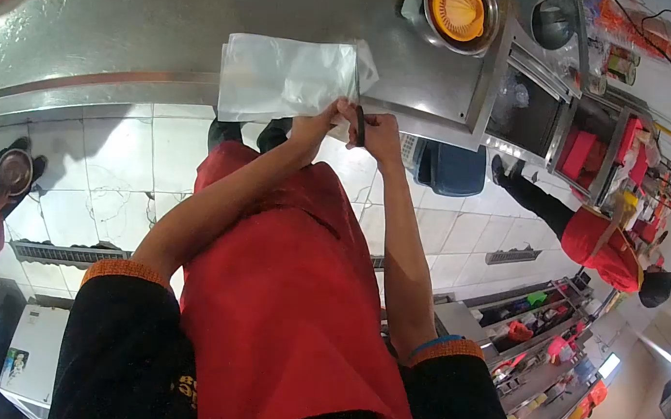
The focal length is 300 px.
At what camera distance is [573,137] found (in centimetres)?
135.8

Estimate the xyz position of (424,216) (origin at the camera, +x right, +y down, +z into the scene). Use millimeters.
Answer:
(623, 47, 2023)

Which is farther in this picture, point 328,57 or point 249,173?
point 328,57

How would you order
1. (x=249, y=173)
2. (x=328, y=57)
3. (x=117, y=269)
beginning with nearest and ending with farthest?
(x=117, y=269)
(x=249, y=173)
(x=328, y=57)

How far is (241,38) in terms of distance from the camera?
450mm

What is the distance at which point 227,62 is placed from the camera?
463 millimetres

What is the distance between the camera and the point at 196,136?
48.75 inches

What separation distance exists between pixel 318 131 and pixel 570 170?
1.796 m

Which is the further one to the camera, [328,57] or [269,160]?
[328,57]

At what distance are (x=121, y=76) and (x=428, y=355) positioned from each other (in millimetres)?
678

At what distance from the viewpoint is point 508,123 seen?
100.8cm

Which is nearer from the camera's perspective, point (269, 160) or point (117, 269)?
point (117, 269)

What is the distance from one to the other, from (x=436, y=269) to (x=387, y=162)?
2160 mm

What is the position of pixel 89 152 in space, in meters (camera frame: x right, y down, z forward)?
(-1.228, -0.311, 1.109)

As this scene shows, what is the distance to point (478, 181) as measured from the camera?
124.8 centimetres

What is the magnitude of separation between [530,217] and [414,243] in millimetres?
2715

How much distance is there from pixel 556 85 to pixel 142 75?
1.164 meters

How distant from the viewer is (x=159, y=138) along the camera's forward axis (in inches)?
47.80

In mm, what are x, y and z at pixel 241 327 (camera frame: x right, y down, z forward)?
(-80, 101, 233)

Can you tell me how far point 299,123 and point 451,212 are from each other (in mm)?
1868

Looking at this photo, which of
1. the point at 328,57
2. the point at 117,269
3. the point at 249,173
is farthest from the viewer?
the point at 328,57

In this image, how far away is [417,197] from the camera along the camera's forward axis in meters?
1.914

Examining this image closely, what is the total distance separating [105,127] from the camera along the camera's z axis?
1087 millimetres
